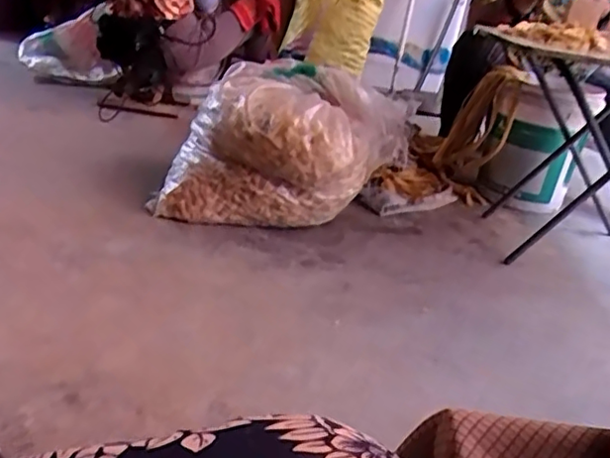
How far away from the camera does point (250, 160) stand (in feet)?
4.615

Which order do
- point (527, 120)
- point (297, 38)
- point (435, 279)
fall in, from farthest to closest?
point (297, 38) → point (527, 120) → point (435, 279)

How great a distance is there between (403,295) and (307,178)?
342 mm

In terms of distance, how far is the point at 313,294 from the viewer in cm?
118.5

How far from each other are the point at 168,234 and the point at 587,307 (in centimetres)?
90.9

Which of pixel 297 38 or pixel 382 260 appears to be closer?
pixel 382 260

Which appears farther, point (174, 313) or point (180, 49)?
point (180, 49)

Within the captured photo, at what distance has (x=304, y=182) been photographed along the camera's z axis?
1.391 meters

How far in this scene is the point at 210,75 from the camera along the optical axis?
2.521 metres

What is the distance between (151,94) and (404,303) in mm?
1505

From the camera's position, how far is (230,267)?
126.9 centimetres

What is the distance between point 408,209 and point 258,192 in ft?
1.527

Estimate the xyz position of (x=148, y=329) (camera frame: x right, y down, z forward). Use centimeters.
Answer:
(-27.0, 17.3, 105.3)

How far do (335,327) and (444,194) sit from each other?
844 millimetres

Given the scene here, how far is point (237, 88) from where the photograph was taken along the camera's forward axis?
1457 mm

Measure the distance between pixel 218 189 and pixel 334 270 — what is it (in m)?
0.348

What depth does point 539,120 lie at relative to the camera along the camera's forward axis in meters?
1.628

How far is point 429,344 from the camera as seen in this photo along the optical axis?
41.47 inches

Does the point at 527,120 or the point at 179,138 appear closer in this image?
the point at 527,120

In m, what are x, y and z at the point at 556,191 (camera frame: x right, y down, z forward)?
(0.732, -0.108, 1.786)

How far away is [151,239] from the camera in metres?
1.395

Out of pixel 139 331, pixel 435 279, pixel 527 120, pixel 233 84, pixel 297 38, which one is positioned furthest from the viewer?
pixel 297 38

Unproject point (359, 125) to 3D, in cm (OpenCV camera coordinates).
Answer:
(14.1, -26.6, 157.6)
